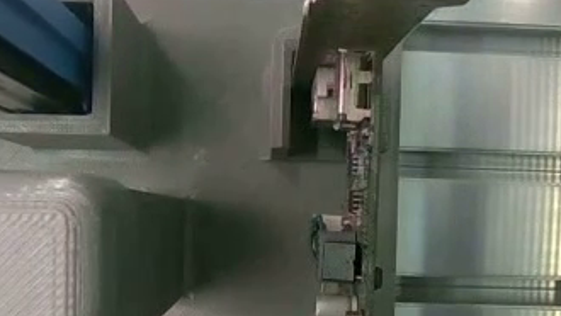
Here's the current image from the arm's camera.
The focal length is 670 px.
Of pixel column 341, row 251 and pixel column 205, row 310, pixel column 341, row 251 is higher.
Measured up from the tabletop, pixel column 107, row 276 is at 13.8 centimetres.
